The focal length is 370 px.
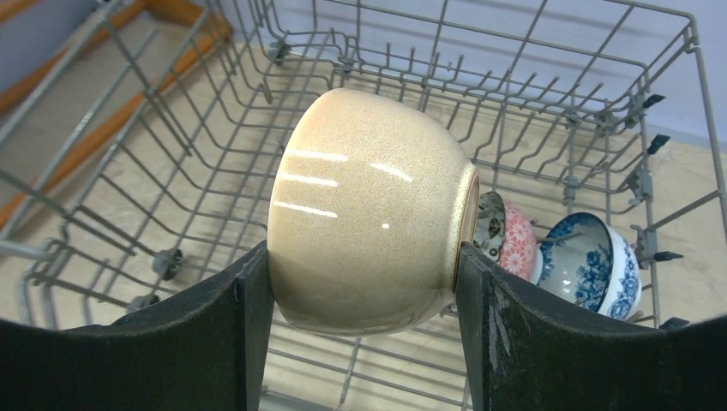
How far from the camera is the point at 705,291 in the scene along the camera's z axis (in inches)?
16.76

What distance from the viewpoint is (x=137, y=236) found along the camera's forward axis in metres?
0.378

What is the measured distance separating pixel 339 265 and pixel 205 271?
33.6 centimetres

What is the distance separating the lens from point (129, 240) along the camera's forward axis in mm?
357

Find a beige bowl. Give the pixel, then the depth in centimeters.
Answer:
[369, 214], 12.5 centimeters

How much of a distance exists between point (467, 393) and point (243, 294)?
0.332 metres

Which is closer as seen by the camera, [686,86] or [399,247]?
[399,247]

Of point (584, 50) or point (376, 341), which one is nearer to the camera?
point (376, 341)

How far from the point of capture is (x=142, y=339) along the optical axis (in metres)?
0.059

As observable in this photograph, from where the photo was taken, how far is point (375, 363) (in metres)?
0.375

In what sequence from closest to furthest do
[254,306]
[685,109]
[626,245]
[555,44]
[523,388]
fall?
[523,388] < [254,306] < [626,245] < [555,44] < [685,109]

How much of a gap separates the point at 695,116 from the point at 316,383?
0.596 metres

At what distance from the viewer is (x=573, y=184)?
432 mm

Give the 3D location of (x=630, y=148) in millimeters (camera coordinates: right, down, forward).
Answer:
(349, -85, 495)

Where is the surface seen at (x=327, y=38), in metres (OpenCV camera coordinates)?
(-0.062, -0.247, 0.528)

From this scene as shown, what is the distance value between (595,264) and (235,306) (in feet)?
1.207

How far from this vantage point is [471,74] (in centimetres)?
52.1

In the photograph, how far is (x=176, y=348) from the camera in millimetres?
69
